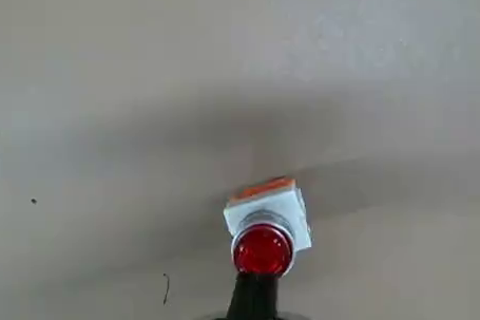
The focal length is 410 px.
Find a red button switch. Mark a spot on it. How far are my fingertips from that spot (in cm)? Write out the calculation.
Where the fingertips would meet: at (260, 289), depth ≈ 15.6 cm
Red button switch: at (263, 249), depth ≈ 16.7 cm
Ahead = object depth - fingertip depth = 16.7 - 15.6 = 1.1 cm
Right of the fingertips ≈ 0.0 cm
Down from the fingertips ≈ -1.2 cm
Distance = √(ahead² + right² + down²) = √(1.1² + 0.0² + (-1.2)²) = 1.6 cm
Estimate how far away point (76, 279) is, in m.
0.26
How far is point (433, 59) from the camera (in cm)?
22.7
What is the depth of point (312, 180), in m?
0.24
